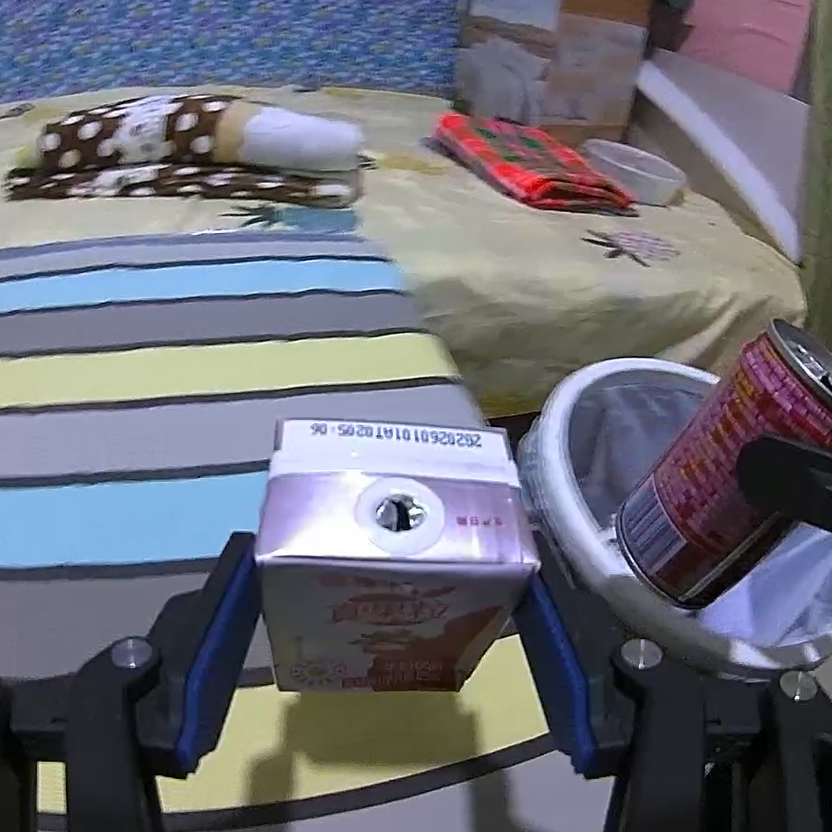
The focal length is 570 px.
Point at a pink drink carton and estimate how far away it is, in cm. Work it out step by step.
Location: (391, 575)
Endpoints: (254, 555), (537, 559)
Size in pixels = sqrt((537 - 254)^2 + (559 - 555)^2) = 283 px
Real size: about 5.1 cm
Depth = focal length * real size / size in pixels = 570 * 5.1 / 283 = 10.3 cm
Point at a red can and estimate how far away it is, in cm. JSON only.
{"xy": [730, 474], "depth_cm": 13.3}
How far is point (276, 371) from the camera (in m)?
0.31
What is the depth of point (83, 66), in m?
1.04
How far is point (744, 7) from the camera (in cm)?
85.4
